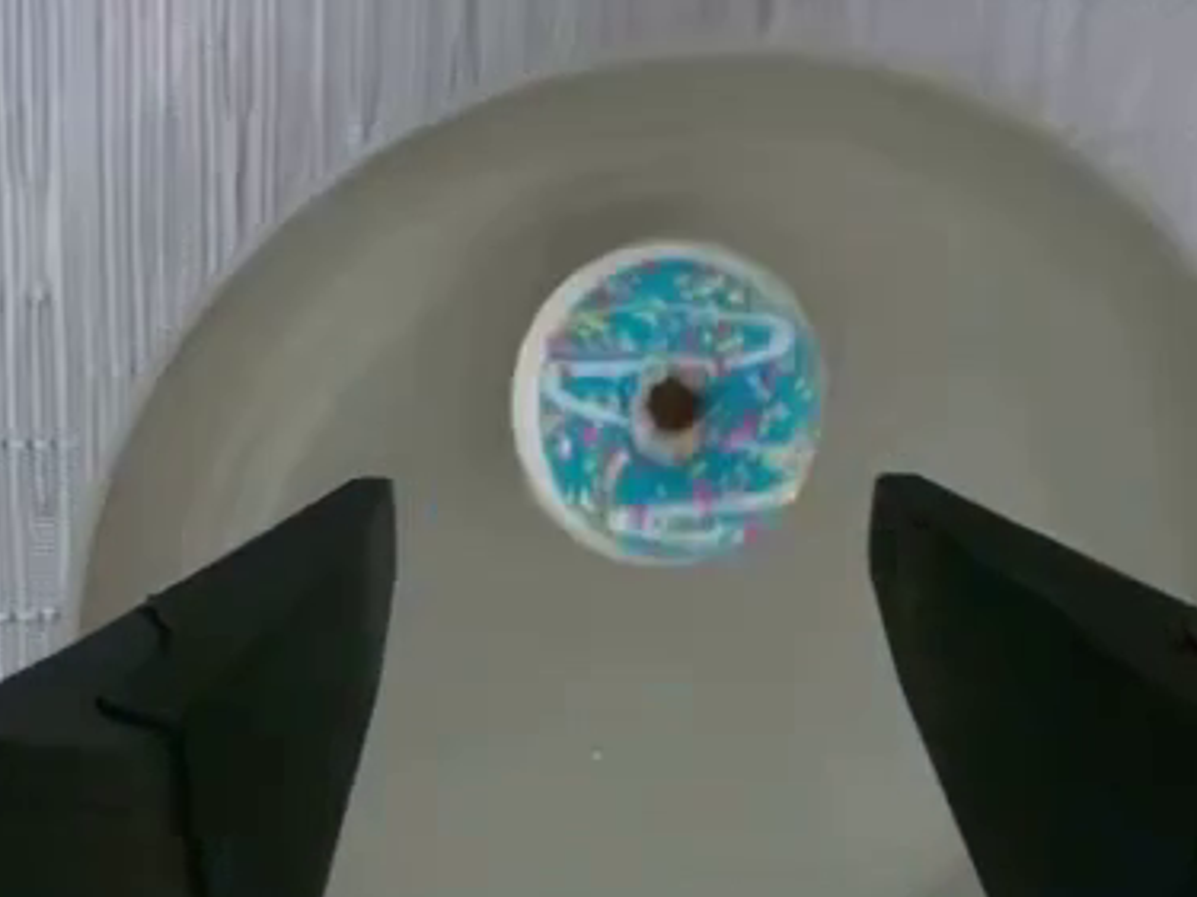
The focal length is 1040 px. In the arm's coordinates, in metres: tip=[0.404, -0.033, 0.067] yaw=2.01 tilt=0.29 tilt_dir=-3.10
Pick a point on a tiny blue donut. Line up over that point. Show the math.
Tiny blue donut: at (671, 403)
Going straight down, the gripper lands at: (575, 442)
Offset right in the image ~ 0.015 m
Offset up in the image ~ 0.005 m
Image right, in the arm's axes = (cos(yaw), sin(yaw)) = (cos(2.01), sin(2.01)) = (-0.425, 0.905)
Image up, in the arm's axes = (-sin(yaw), cos(yaw)) = (-0.905, -0.425)
Move = offset right * image right + offset up * image up = 0.015 * (-0.425, 0.905) + 0.005 * (-0.905, -0.425) = (-0.011, 0.011) m
New position = tip + move = (0.404, -0.033) + (-0.011, 0.011) = (0.393, -0.022) m
Distance to move = sqrt((-0.011)**2 + 0.011**2) = 0.016 m
Lined up before moving (within 0.02 m)? 0.016 < 0.02, so yes
